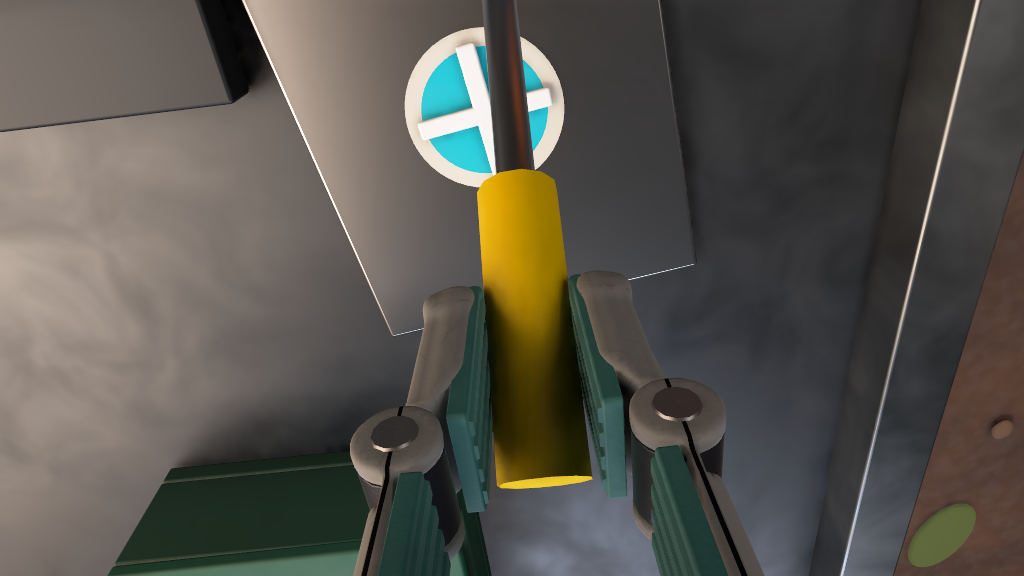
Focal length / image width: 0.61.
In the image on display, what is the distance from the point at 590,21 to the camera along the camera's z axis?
0.827 feet

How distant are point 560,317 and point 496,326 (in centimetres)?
1.4

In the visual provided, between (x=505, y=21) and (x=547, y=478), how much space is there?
121 mm

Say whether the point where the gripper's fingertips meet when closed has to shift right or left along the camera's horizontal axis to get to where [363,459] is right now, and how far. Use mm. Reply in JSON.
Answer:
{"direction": "left", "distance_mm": 28}

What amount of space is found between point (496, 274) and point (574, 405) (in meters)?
0.034

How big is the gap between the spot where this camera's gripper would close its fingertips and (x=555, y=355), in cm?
0.6

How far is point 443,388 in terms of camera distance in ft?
0.367

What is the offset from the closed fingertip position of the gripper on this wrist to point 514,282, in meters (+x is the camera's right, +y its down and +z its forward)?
(-0.004, -0.017, 0.002)

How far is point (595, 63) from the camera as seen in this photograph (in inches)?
10.25

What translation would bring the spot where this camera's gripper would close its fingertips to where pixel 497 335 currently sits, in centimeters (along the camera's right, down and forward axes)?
(-0.8, -0.6, 0.1)

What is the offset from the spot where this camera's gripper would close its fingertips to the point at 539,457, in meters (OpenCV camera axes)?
(0.001, 0.017, -0.012)

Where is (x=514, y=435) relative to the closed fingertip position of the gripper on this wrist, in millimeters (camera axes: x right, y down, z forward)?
(-4, 14, -9)

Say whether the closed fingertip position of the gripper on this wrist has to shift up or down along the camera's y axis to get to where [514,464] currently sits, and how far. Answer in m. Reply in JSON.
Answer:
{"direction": "down", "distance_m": 0.019}

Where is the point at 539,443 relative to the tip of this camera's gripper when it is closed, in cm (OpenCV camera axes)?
(0.1, 1.5, -1.1)

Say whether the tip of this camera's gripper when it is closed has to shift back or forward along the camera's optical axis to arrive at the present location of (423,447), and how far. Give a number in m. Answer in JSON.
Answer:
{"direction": "back", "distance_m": 0.037}

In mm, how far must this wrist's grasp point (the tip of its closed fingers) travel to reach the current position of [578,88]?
165

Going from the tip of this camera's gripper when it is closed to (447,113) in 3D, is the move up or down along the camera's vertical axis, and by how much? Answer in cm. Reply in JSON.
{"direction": "up", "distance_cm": 9.0}

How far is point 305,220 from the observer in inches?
11.89

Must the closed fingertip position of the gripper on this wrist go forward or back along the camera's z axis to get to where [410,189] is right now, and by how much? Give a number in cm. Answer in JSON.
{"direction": "forward", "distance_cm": 15.1}

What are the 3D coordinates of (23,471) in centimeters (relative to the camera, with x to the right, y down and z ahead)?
(-29.6, 11.1, 38.2)
